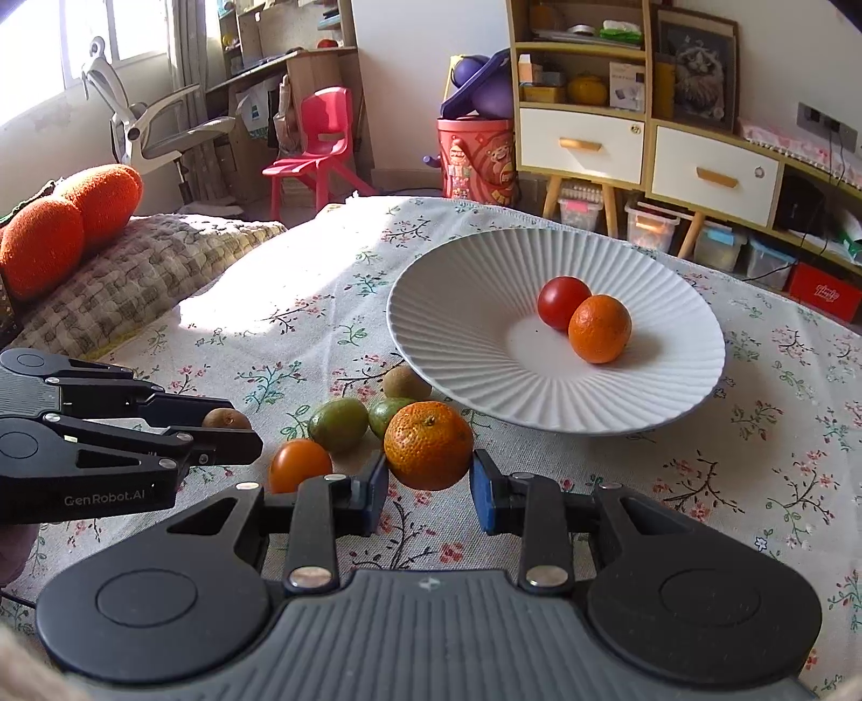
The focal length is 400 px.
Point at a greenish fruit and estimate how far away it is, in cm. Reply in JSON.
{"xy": [339, 424], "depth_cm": 20.0}
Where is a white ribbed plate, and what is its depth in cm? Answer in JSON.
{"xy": [462, 317], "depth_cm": 26.1}
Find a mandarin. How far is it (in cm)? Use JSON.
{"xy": [599, 327], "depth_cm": 21.5}
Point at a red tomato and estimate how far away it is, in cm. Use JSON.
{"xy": [564, 293], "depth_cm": 25.0}
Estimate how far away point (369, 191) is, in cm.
138.5
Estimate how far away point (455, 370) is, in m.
0.206
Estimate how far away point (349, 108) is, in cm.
119.3
